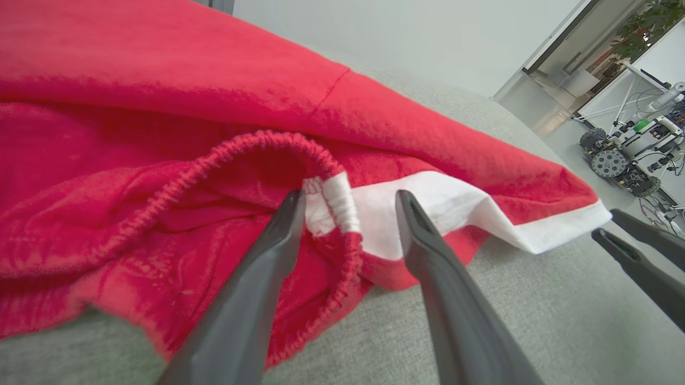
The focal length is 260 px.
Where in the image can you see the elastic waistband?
[332, 203]

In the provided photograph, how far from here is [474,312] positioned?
2.39 inches

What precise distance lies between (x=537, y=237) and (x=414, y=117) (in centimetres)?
11.0

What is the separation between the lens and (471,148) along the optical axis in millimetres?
139

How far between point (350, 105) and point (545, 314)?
18.4 centimetres

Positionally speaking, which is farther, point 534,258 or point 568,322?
point 534,258

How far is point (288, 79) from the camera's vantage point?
10.0 centimetres

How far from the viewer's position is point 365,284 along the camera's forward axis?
117 mm

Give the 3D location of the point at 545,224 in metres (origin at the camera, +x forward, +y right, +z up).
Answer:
(0.159, 0.125, -0.025)

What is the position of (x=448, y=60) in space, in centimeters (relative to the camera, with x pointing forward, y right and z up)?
(76.2, 30.9, 36.7)

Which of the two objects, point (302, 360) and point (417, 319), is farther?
point (417, 319)

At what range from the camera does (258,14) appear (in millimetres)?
501

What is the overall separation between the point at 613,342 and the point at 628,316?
0.06m

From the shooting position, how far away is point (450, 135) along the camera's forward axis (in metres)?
0.13

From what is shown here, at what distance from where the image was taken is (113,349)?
0.238 ft

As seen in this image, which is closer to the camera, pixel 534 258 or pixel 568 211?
pixel 568 211

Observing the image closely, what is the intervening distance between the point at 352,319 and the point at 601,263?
0.30 meters

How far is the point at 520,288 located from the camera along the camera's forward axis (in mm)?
168
